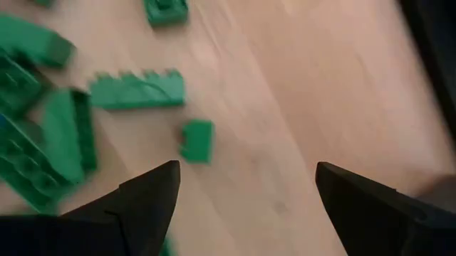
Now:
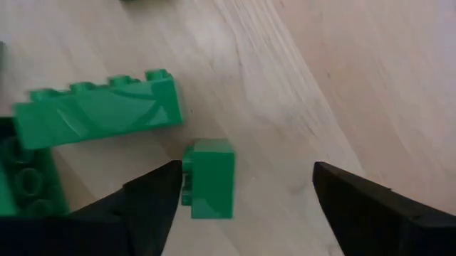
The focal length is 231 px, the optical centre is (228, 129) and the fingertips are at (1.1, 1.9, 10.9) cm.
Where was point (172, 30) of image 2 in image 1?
[181, 49]
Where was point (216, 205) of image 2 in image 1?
[199, 152]
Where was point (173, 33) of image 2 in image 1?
[181, 51]
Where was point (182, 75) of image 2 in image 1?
[186, 77]
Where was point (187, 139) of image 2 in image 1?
[183, 120]
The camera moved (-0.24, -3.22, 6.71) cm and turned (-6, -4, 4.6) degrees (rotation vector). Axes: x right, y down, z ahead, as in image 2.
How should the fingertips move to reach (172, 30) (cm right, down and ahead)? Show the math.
Same point in image 1: (181, 49)
Lens distortion: small
With the camera's turn undone = (181, 49) rotated by (6, 4, -4.6) degrees = (189, 26)
Disparity in x = 189 - 172 = 17 px
Pixels from centre = 189 - 228 = -39 px
Depth = (focal length * move right - pixels from centre * move ahead) / disparity = (231 * (-0.24) - (-39) * 6.71) / 17 = (-55.44 - (-261.69)) / 17 = 206.25 / 17 = 12.1 cm
Right of the camera = (x - centre x) * depth / focal length = (172 - 228) * 12.1 / 231 = -2.9 cm
Down from the camera = (y - centre y) * depth / focal length = (30 - 129) * 12.1 / 231 = -5.2 cm
Offset = (right, down, depth) - fingertips = (-2.9, -5.2, 12.1) - (1.1, 1.9, 10.9) = (-4.0, -7.1, 1.2) cm
Between the fingers? no
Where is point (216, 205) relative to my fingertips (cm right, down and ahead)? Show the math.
Same point in image 1: (199, 152)
Lens distortion: small
With the camera's turn undone = (199, 152) rotated by (6, 4, -4.6) degrees = (216, 129)
Disparity in y = 129 - 205 = -76 px
Pixels from centre = 129 - 129 = 0 px
Depth = (focal length * move down - pixels from centre * move ahead) / disparity = (231 * (-3.22) - 0 * 6.71) / (-76) = (-743.82 - 0) / (-76) = -743.82 / (-76) = 9.8 cm
Right of the camera = (x - centre x) * depth / focal length = (216 - 228) * 9.8 / 231 = -0.5 cm
Down from the camera = (y - centre y) * depth / focal length = (205 - 129) * 9.8 / 231 = 3.2 cm
Offset = (right, down, depth) - fingertips = (-0.5, 3.2, 9.8) - (1.1, 1.9, 10.9) = (-1.6, 1.3, -1.1) cm
Between the fingers? yes
